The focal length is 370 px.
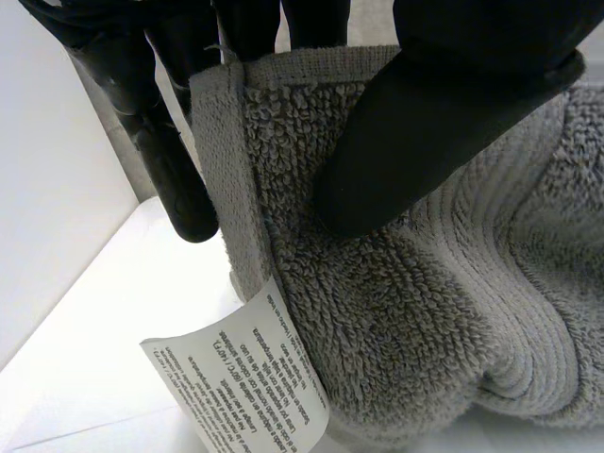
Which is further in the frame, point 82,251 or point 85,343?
point 82,251

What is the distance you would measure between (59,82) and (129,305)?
380 mm

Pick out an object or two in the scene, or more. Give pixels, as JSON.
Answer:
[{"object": "white care label", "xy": [247, 377]}]

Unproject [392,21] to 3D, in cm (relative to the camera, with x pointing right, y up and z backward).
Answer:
(15.5, 36.4, -64.1)

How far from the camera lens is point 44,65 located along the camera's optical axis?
51.6 centimetres

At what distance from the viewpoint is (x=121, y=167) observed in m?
0.686

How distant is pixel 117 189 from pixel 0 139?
247mm

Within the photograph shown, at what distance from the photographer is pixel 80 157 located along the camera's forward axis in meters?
0.549

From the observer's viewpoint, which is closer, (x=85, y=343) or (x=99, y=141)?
(x=85, y=343)

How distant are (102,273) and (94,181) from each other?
0.194 meters

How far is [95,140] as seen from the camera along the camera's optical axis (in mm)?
612

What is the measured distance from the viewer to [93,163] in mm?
582

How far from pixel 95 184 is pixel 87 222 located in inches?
3.23

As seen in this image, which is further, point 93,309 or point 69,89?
point 69,89

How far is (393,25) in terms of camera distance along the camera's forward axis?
64.3 cm

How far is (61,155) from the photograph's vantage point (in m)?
0.500

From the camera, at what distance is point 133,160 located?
694 mm

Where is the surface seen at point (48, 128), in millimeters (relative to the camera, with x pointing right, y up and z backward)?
(-337, 134, -487)
